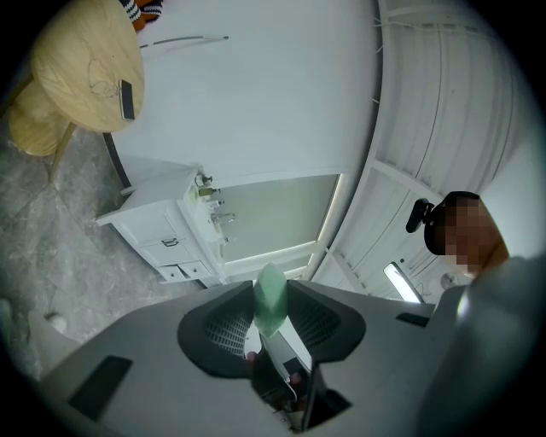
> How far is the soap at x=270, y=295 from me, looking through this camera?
About 0.10 m.
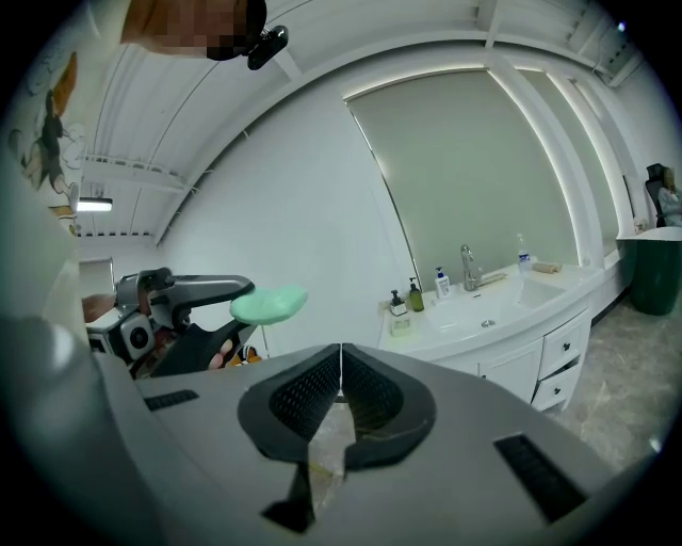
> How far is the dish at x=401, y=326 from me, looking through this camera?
About 0.65 m.
